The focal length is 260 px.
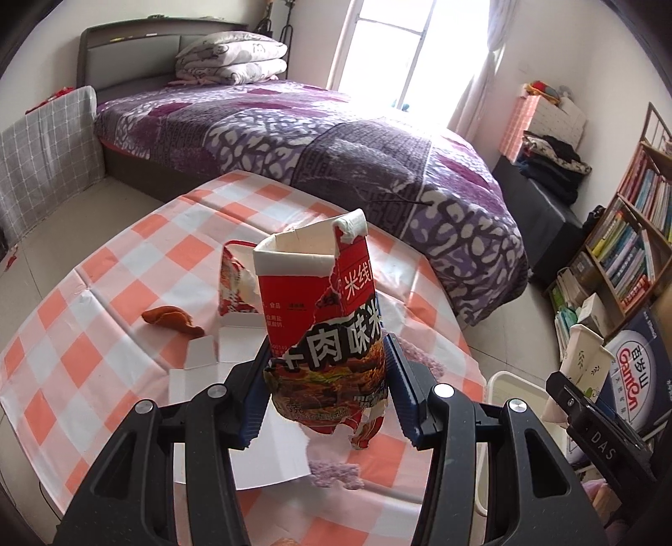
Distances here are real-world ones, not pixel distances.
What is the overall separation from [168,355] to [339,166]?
0.45 metres

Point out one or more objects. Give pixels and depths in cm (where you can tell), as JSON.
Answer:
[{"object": "brown scrap", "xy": [170, 320], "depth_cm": 24.8}, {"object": "checked tablecloth", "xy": [105, 319]}, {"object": "torn red noodle cup", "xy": [326, 319], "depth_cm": 8.1}]

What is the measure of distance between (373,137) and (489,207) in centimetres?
35.9

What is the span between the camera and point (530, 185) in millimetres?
1155

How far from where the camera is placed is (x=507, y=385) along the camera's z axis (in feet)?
1.04

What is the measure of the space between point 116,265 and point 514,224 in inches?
31.90

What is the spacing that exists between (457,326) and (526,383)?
16.4 cm

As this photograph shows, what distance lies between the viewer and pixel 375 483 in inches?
7.61

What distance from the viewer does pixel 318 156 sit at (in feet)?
1.65

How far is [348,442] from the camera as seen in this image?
222 millimetres

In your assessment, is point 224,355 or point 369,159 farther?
point 369,159

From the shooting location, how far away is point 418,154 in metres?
0.64

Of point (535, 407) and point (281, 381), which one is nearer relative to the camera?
point (281, 381)

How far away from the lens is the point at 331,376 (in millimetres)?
86

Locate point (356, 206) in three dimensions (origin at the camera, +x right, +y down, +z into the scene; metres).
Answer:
(0.052, -0.146, 0.513)

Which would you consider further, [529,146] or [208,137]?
[529,146]

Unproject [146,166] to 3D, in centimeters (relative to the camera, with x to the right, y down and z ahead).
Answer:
(-66.9, -40.4, 69.7)

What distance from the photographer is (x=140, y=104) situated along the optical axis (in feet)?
2.24
